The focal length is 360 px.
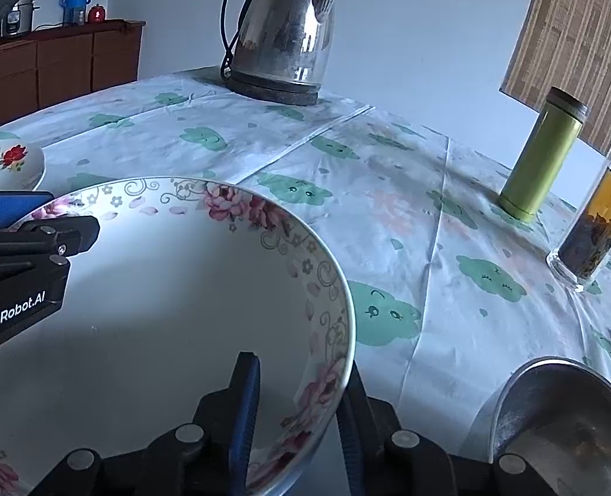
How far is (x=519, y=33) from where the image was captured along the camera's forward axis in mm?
1258

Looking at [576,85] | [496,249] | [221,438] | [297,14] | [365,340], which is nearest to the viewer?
[221,438]

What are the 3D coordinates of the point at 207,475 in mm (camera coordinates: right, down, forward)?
(-20, 46, 61)

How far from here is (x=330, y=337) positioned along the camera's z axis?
4.68 inches

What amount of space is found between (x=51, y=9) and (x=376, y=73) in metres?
2.07

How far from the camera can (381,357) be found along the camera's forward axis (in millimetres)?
184

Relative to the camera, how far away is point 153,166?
287 mm

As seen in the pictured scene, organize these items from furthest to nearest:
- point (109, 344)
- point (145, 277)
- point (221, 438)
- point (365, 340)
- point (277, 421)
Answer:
point (365, 340) > point (145, 277) > point (109, 344) > point (277, 421) > point (221, 438)

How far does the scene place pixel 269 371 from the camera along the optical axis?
5.11 inches

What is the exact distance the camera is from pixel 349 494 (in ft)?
0.40

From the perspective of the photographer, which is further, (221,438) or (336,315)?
(336,315)

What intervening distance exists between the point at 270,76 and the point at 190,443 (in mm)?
551

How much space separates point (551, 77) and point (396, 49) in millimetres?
785

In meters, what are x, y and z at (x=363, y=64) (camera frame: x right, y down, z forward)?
(0.289, -0.905, 1.604)

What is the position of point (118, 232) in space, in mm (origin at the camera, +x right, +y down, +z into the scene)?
(-100, -10, 175)

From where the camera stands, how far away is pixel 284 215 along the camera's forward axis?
0.16m

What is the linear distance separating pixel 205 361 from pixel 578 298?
0.38m

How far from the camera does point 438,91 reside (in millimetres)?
1547

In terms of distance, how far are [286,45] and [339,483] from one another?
22.13 inches

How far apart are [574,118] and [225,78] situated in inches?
21.43

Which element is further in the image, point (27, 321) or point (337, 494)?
point (337, 494)

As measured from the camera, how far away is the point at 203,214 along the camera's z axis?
0.597ft

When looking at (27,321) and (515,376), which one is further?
(515,376)
